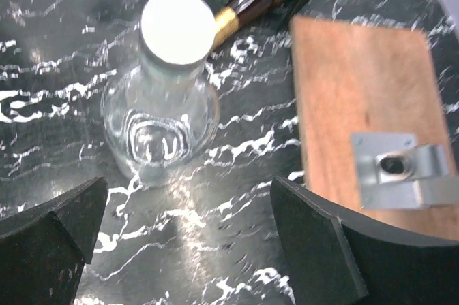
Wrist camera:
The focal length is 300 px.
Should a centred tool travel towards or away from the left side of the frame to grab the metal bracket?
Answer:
away from
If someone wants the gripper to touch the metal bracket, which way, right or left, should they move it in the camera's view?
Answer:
right
